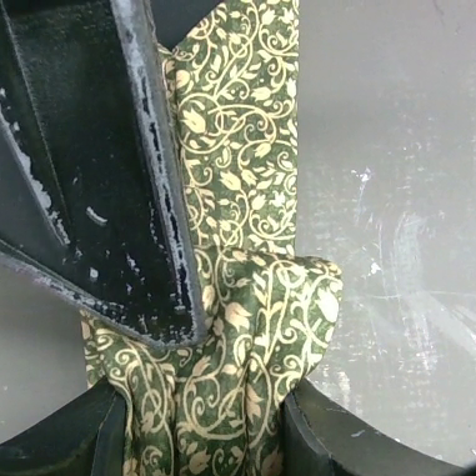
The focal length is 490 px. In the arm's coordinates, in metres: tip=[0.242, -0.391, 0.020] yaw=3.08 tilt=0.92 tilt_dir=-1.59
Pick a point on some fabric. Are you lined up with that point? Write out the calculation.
Fabric: pixel (204, 452)
Where the gripper would land, going straight down: (206, 363)
Gap right in the picture ≈ 0.002 m
Gap up in the picture ≈ -0.017 m
Picture right, in the arm's axes = (cos(yaw), sin(yaw)) = (cos(3.08), sin(3.08)) = (-0.998, 0.062)
Picture up, in the arm's axes = (-sin(yaw), cos(yaw)) = (-0.062, -0.998)
Move = gap right · picture right + gap up · picture up = 0.002 · (-0.998, 0.062) + (-0.017) · (-0.062, -0.998) = (-0.001, 0.017) m
Target = tip + move = (0.242, -0.391) + (-0.001, 0.017) = (0.241, -0.374) m
Distance to move = √((-0.001)² + 0.017²) = 0.017 m
Lined up (within 0.02 m)? 0.017 < 0.02, so yes
